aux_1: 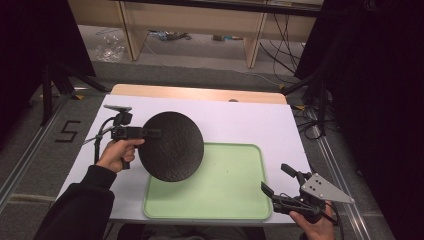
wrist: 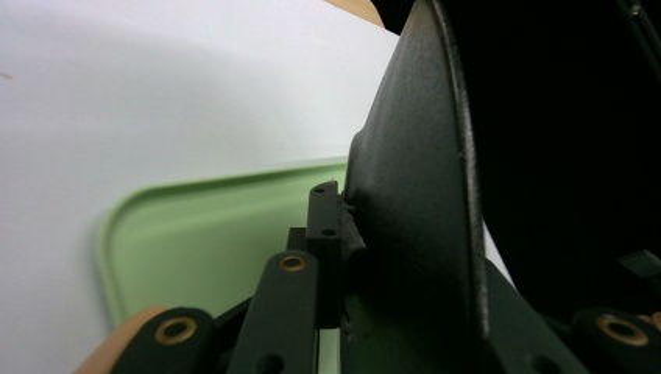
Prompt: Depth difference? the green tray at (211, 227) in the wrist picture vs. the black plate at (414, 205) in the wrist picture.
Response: ~15.1 cm

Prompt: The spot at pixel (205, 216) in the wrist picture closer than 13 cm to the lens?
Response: no

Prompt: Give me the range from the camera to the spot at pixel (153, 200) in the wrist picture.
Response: ~19.6 cm

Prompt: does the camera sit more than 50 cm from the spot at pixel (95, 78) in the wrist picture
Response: no

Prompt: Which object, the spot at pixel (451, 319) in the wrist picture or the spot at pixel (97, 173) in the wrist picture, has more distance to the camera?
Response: the spot at pixel (97, 173) in the wrist picture

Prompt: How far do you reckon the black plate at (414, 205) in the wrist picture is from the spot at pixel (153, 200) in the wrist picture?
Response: ~17.5 cm

